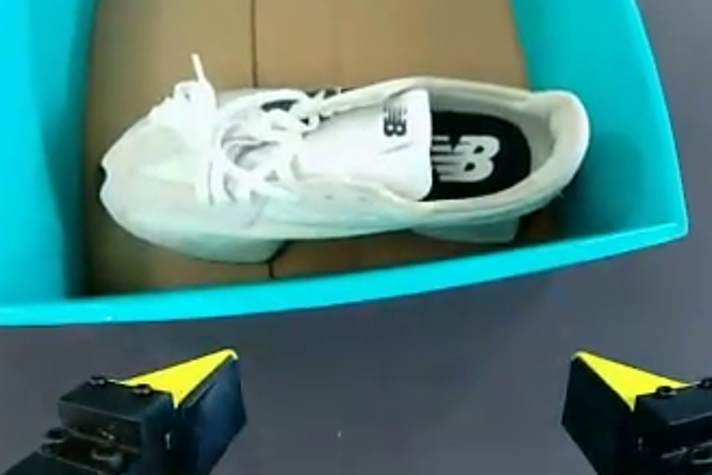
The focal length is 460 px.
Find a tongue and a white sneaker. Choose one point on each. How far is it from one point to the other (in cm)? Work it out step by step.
Tongue: at (372, 144), depth ≈ 21.1 cm
White sneaker: at (224, 176), depth ≈ 21.8 cm
Difference in the image plane ≈ 7.7 cm
Depth difference = 21.8 − 21.1 = 0.7 cm
Total distance = √(difference in the image plane² + depth difference²) = √(7.7² + 0.7²) = 7.7 cm
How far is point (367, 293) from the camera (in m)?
0.17
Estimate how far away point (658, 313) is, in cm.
33.9
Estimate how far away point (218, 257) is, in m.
0.27
